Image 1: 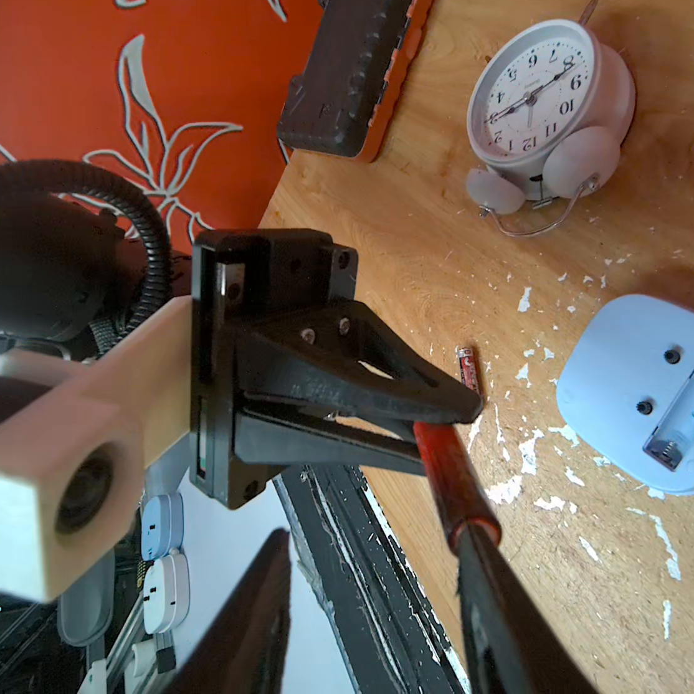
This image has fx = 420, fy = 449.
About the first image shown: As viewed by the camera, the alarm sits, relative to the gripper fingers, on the right.
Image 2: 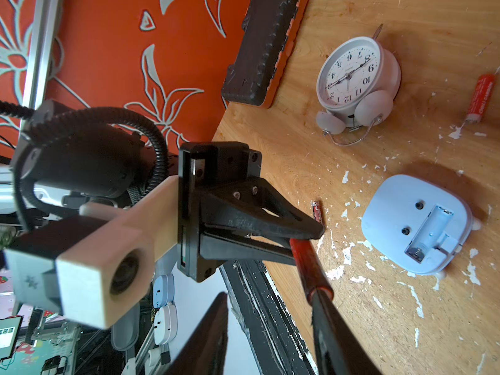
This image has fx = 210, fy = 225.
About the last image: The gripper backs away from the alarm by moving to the left.
